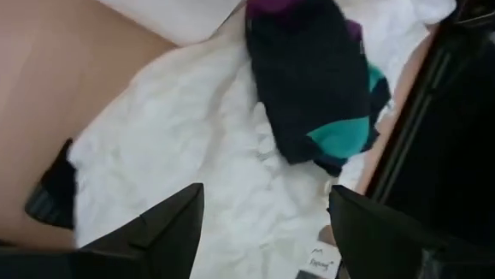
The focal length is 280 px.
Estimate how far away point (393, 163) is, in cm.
33.0
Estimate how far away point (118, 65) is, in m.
0.25
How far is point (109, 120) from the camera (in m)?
0.24
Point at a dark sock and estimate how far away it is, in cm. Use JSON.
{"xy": [315, 87], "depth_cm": 21.5}
